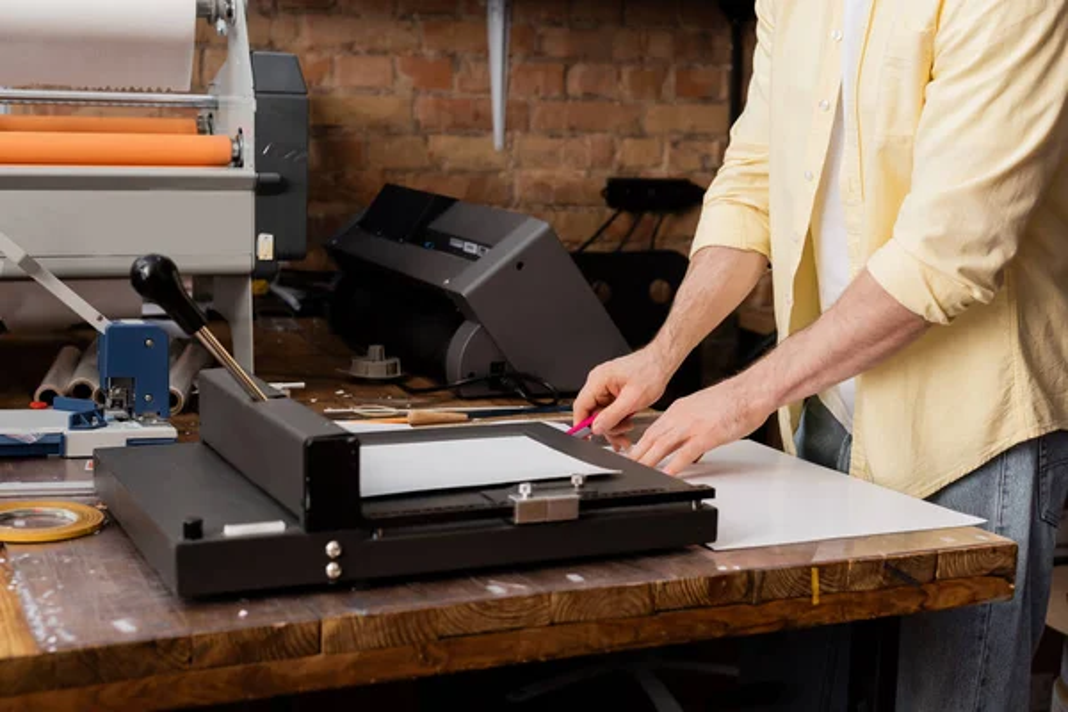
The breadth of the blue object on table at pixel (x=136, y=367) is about 0.08 m.
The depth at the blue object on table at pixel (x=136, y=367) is 2.42 m.
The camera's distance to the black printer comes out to 2.83 m.
